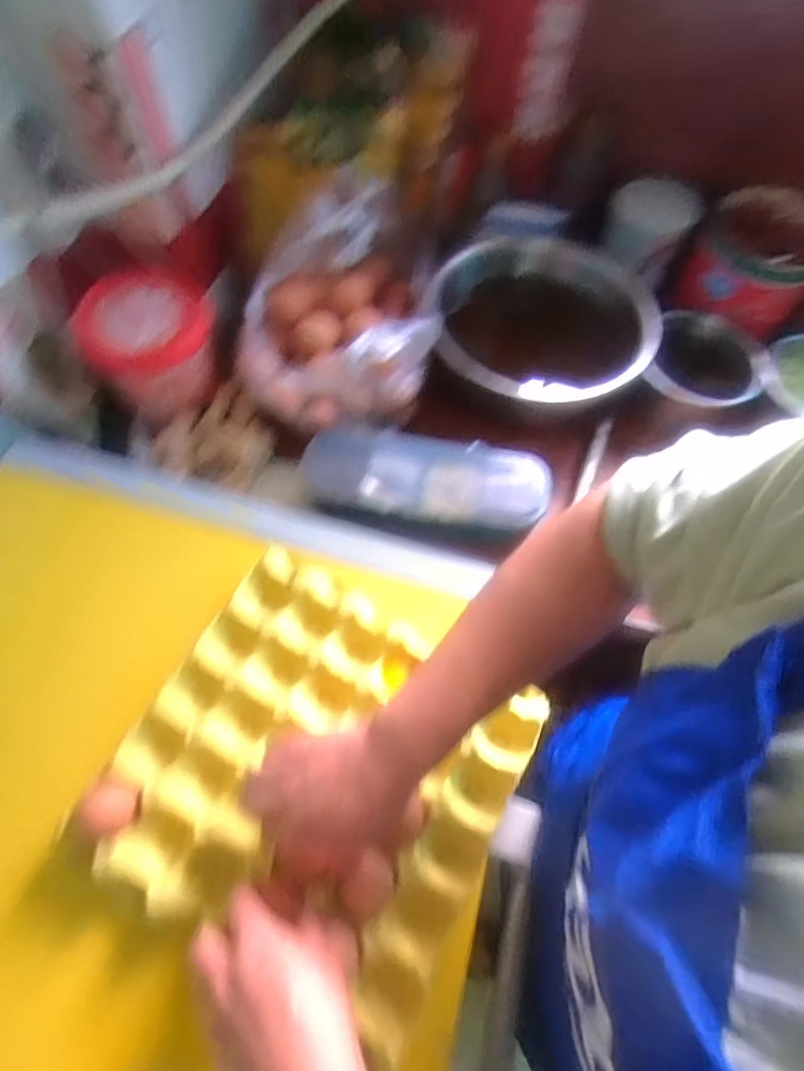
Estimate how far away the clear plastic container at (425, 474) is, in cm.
61.5
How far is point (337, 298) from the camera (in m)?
0.565
